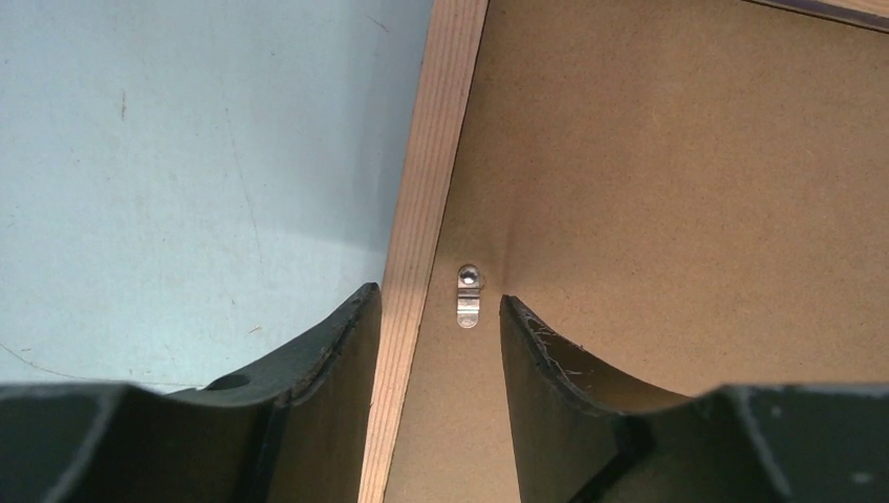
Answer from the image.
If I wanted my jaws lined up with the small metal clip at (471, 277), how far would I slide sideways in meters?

Right by 0.010 m

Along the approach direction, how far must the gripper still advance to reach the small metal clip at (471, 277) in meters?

0.014 m

